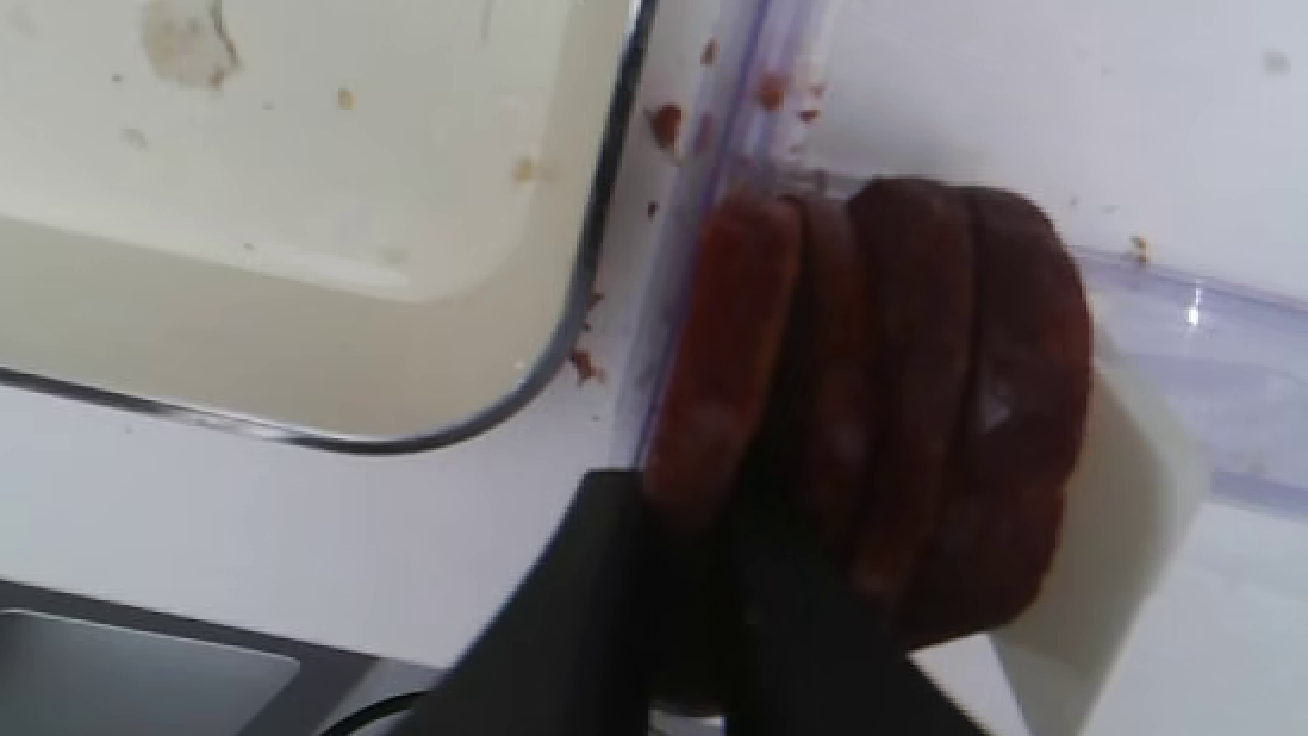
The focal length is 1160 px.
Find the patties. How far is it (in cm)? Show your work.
Location: (727, 356)
Endpoints: (682, 526), (766, 196)
Size in pixels = √((766 - 682)² + (526 - 196)²) = 341 px
Actual size ≈ 3.4 cm
Distance = focal length × actual size / size in pixels = 1160 × 3.4 / 341 = 11.6 cm
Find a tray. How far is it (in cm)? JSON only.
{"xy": [279, 356], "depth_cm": 16.0}
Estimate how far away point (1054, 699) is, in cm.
12.5
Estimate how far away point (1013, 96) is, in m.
0.16
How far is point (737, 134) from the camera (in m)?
0.16
